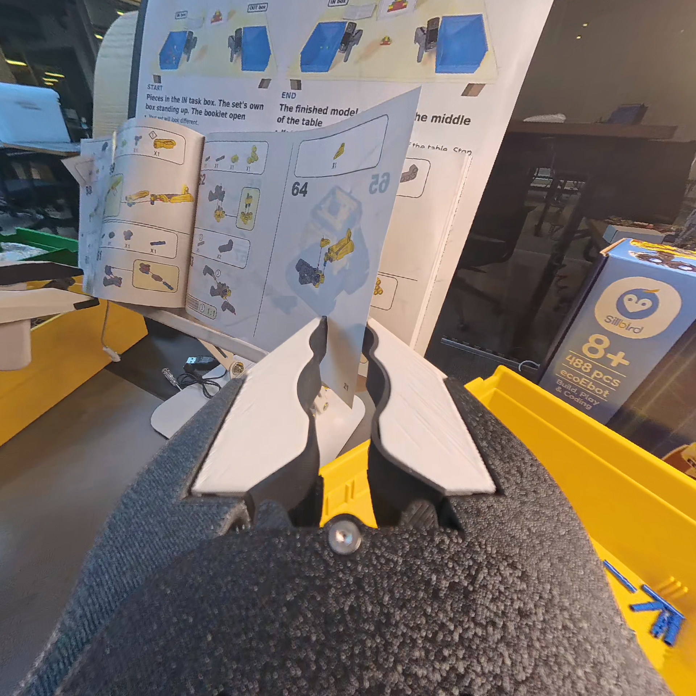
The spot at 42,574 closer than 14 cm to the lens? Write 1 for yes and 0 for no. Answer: 0
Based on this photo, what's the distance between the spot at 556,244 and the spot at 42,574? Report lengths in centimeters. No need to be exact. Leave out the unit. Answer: 189
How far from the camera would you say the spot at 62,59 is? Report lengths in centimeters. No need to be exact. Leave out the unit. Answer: 414
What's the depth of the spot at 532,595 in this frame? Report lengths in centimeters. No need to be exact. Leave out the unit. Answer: 4
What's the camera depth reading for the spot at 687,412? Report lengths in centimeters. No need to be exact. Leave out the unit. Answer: 21
